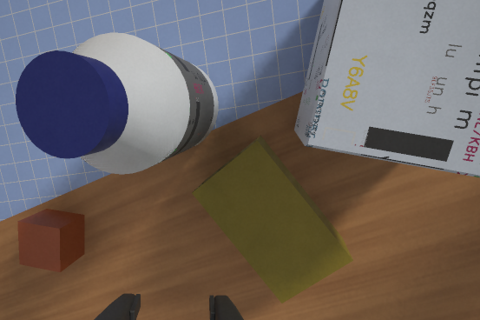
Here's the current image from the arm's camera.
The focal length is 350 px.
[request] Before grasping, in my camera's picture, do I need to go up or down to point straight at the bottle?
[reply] up
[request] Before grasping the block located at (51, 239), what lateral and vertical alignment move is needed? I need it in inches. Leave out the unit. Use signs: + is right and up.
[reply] [-3, +0]
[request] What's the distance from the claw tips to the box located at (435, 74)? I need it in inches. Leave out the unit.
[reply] 5
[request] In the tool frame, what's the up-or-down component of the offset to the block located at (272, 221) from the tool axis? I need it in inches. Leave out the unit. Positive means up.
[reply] +1
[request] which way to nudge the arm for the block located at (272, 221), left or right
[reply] right
